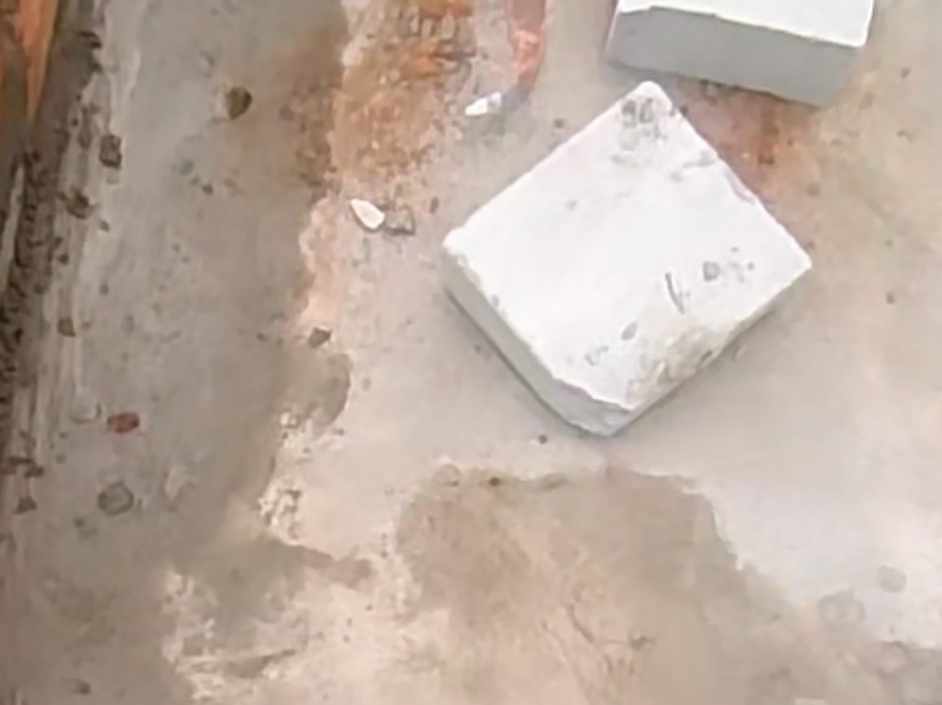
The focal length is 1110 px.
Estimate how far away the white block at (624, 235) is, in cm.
91.6
